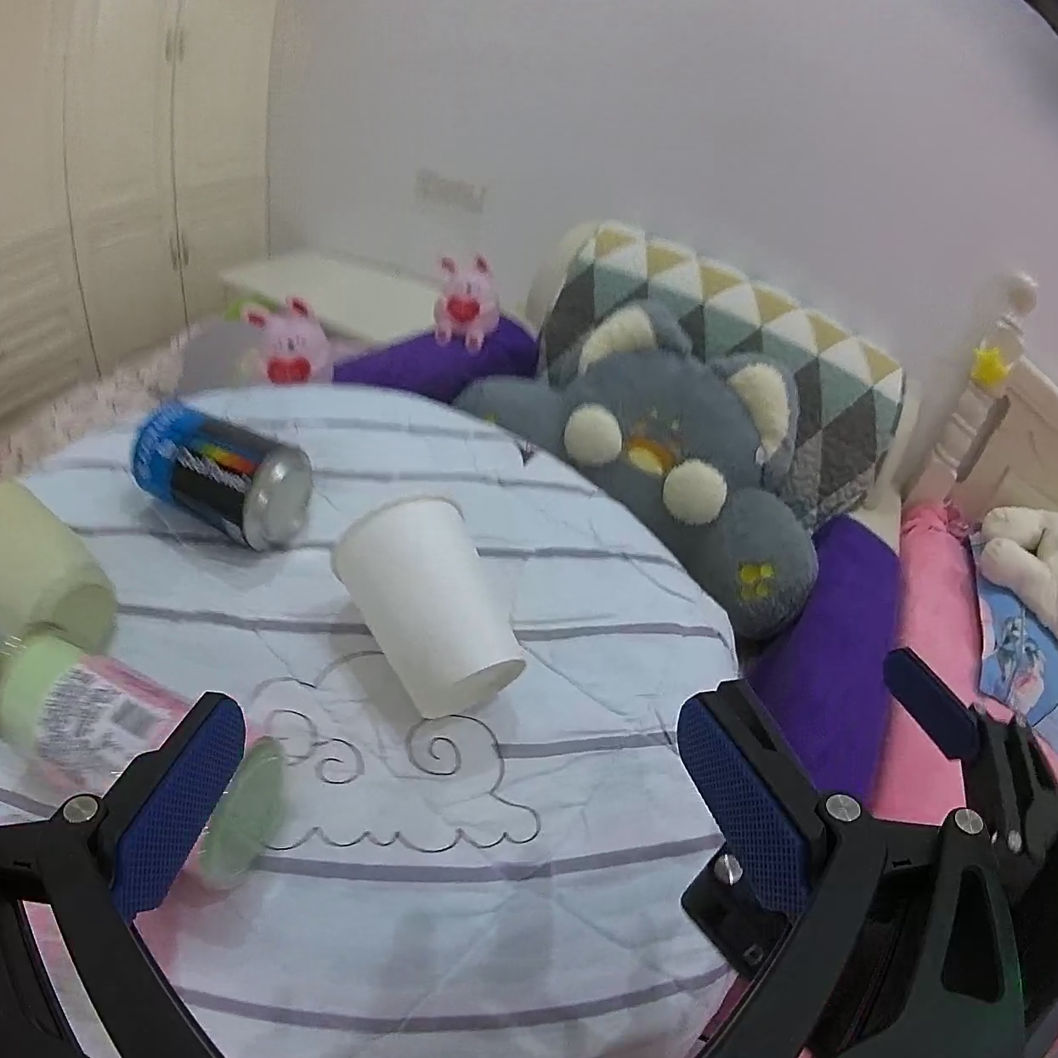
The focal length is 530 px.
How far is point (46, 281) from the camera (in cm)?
116.4
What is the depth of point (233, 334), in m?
1.123
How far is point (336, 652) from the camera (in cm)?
25.9
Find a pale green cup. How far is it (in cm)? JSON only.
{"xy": [32, 565], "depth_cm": 19.6}
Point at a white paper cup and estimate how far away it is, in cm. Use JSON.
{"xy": [427, 601], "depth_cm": 22.2}
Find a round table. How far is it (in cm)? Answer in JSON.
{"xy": [385, 905], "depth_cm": 17.2}
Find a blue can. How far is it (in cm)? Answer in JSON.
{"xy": [223, 476], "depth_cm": 26.7}
